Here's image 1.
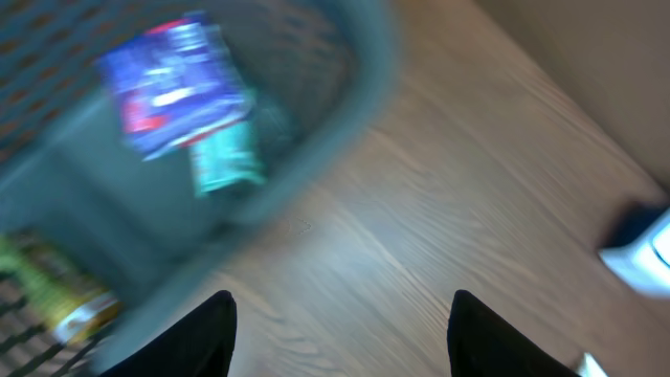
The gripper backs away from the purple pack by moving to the right.
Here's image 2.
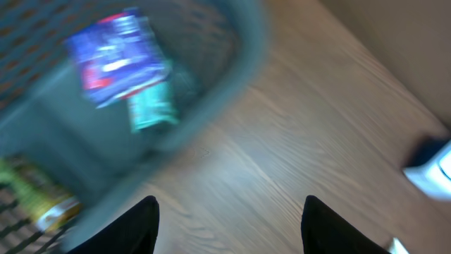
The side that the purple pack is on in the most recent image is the left.
